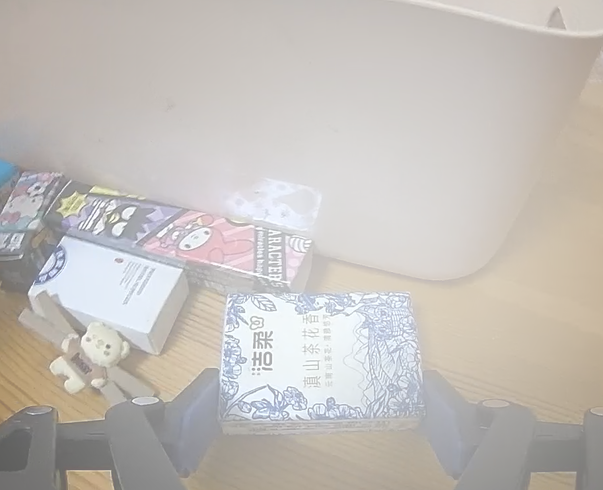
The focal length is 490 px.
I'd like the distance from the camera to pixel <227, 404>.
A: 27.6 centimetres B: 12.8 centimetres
B
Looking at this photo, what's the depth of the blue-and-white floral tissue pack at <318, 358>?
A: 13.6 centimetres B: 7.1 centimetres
A
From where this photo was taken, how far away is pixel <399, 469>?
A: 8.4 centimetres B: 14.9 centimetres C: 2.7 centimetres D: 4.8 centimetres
B
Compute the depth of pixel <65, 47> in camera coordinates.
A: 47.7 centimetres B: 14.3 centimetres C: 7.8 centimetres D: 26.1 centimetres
B
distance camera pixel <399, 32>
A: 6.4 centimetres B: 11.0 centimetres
B
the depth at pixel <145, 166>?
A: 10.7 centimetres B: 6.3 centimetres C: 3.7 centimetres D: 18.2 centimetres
D
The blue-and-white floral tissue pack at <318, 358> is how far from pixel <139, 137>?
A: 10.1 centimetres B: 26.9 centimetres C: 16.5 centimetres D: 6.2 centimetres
A
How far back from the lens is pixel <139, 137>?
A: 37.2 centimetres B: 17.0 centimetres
B
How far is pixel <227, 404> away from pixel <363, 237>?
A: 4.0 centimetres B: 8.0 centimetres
B
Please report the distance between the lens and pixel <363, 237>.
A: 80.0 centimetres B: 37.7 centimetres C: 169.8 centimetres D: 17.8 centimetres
D
